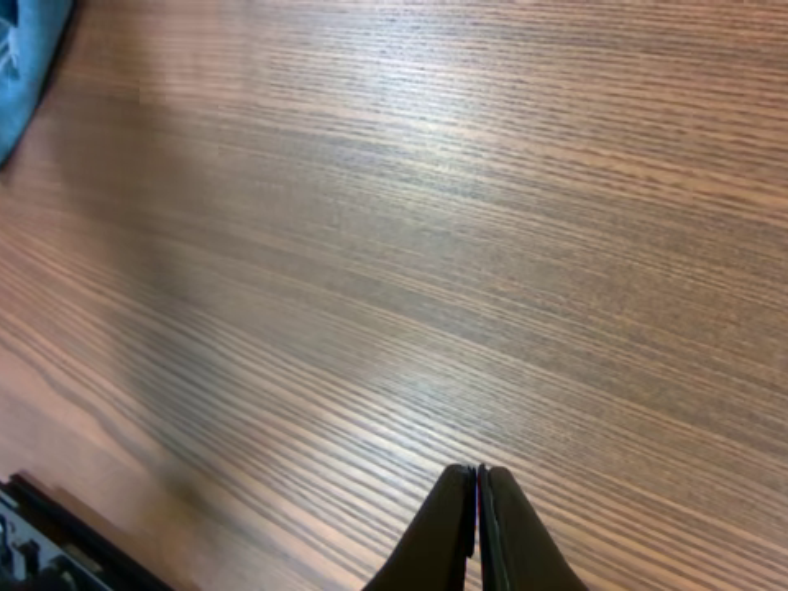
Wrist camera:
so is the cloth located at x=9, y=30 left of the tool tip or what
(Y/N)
Y

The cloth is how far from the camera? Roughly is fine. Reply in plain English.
The camera sees the cloth at a depth of 35 centimetres.

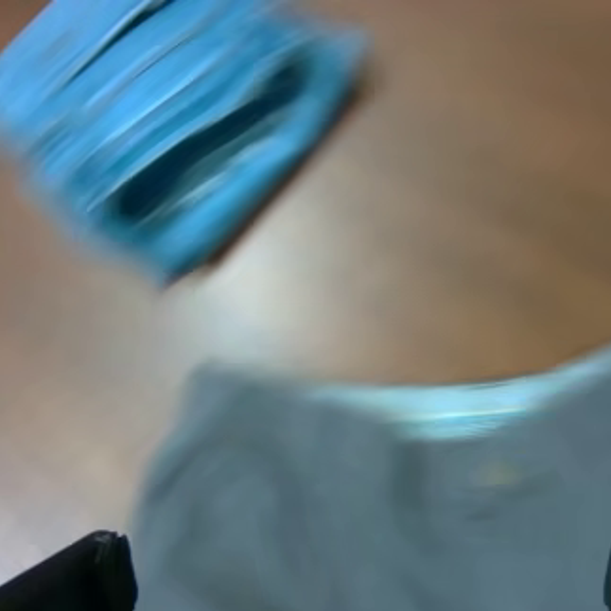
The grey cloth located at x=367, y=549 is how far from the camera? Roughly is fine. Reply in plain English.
The camera sees the grey cloth at a depth of 36 centimetres.

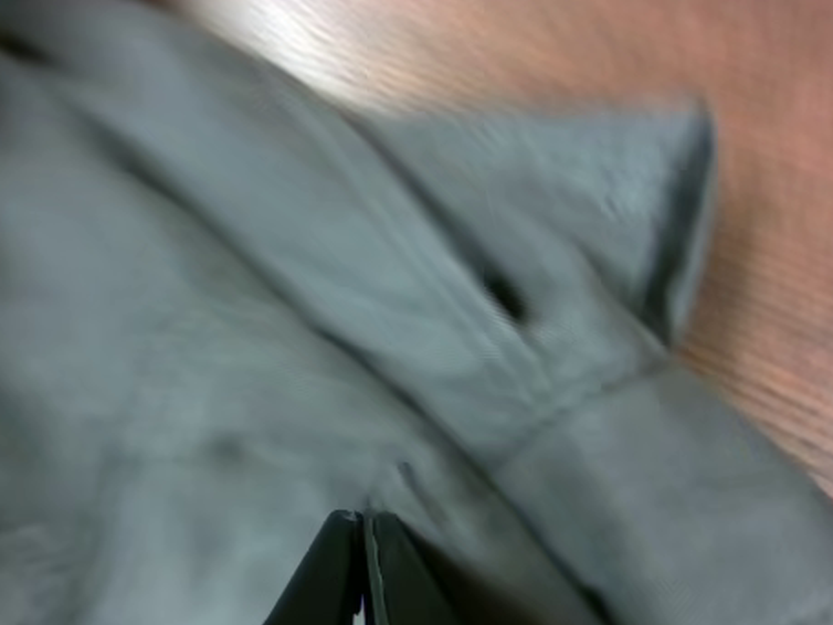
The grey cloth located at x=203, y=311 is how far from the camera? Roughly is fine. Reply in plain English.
The camera sees the grey cloth at a depth of 15 centimetres.

